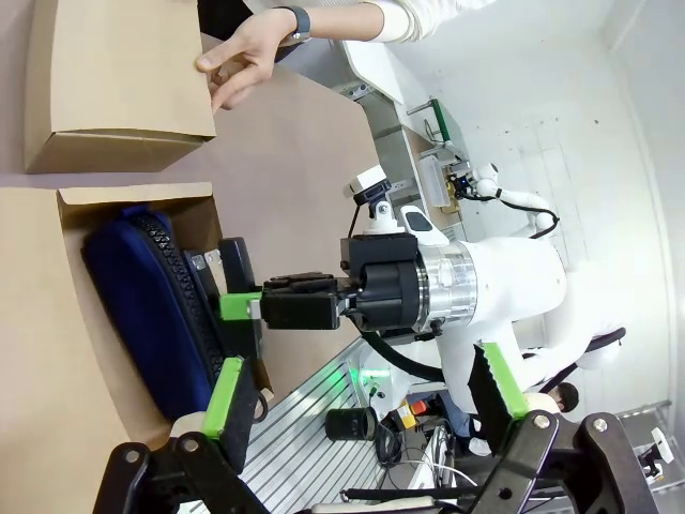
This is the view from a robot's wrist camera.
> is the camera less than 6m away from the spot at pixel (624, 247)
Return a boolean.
true
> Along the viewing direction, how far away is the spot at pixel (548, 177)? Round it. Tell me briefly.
About 3.2m.
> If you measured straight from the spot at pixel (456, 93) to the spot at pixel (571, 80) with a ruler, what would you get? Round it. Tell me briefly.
Looks like 1.2m.
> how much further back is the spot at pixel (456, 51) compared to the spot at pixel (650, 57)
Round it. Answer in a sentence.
That's about 1.0m.
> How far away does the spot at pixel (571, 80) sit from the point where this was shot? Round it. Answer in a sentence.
It's roughly 2.9m from the lens.
